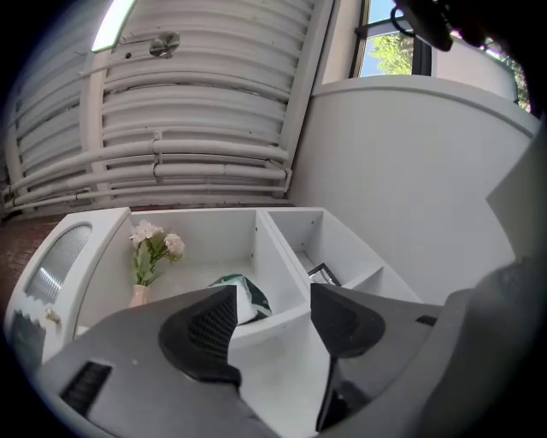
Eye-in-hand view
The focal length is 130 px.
The pack near 247,298 is at a depth of 17.2 cm.
Measured from the camera, the closer of pixel 373,163 and pixel 246,119 is pixel 373,163.
The vector from pixel 198,257 to the pack near 247,298 has a length of 32.4 cm.
The depth gap between pixel 198,257 and the farther pixel 332,136 is 41.4 cm.
In terms of distance to the camera, between pixel 160,279 and pixel 235,122 the larger belongs to pixel 235,122.
The actual distance between pixel 332,136 and pixel 246,119 is close to 81.4 cm.
